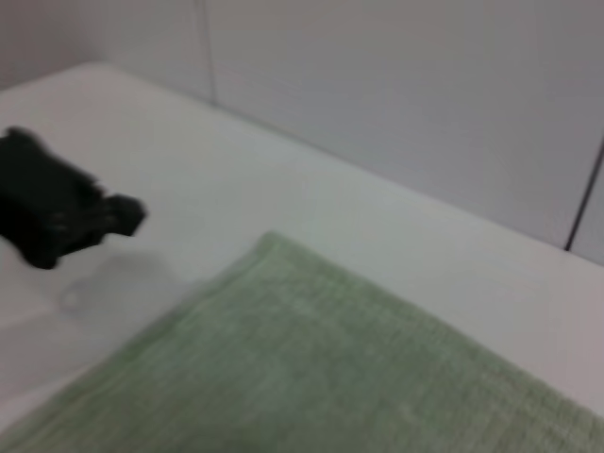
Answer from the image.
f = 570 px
Prompt: Distance between the spot at pixel <147, 333> and the spot at pixel <330, 161> please
Use cm. Roughly is fine.
Response: about 24 centimetres

Prompt: Locate the towel and estimate the distance from the camera (cm). Not visible? Then just say 'absent'.
Response: <330, 368>, 34 centimetres

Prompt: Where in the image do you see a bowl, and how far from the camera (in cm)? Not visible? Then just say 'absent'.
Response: absent

